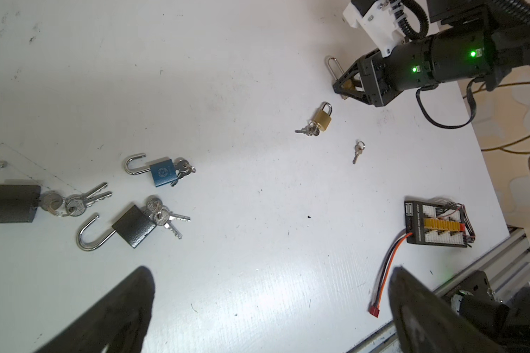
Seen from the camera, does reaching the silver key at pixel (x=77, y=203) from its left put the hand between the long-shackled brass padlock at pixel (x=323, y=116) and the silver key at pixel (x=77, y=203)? no
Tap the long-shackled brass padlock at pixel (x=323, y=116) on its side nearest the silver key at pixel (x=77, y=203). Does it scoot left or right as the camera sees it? right
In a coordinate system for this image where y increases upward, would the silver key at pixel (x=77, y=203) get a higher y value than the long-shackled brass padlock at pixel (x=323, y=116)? no
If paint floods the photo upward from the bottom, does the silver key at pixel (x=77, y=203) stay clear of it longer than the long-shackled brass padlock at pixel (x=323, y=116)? no
